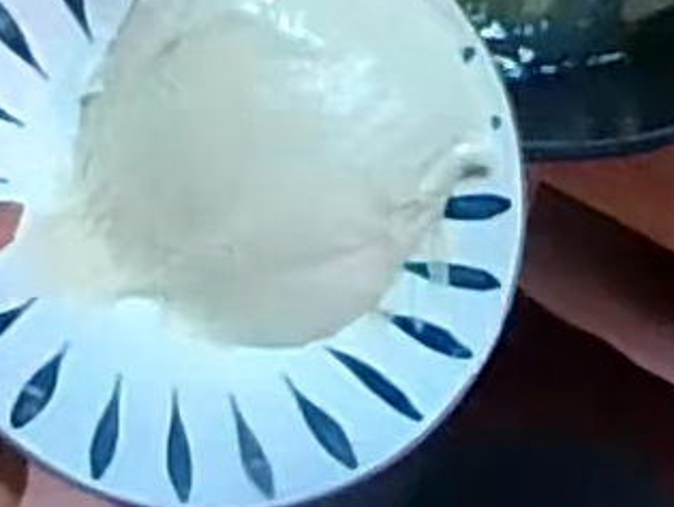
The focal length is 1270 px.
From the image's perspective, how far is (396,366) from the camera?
42.3 cm

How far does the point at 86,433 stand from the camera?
382 millimetres

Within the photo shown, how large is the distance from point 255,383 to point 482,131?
4.41 inches

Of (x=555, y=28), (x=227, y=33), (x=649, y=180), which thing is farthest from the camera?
(x=649, y=180)

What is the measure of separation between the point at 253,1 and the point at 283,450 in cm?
14.0

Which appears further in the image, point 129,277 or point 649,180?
point 649,180

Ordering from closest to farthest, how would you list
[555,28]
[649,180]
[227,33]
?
[227,33] → [555,28] → [649,180]

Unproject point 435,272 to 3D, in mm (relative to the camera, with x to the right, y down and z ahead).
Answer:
(34, 7, 434)

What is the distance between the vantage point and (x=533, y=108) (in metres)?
0.545

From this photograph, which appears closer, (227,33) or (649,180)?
(227,33)

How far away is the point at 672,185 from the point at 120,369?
0.376 m

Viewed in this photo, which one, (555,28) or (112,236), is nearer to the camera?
(112,236)

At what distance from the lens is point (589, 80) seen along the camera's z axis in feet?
1.790

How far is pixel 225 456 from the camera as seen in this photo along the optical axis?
39.8 centimetres

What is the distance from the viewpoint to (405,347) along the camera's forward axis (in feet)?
1.396

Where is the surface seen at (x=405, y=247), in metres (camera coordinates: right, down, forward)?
(0.023, -0.002, 0.423)

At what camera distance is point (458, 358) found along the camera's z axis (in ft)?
1.368

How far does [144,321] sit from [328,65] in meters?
0.106

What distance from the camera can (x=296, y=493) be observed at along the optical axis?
0.393 metres

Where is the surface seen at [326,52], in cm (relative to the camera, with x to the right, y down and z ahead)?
(-0.3, -6.4, 39.9)

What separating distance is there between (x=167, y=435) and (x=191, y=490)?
23 millimetres

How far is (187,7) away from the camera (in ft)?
1.302

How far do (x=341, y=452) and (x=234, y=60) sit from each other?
0.127m
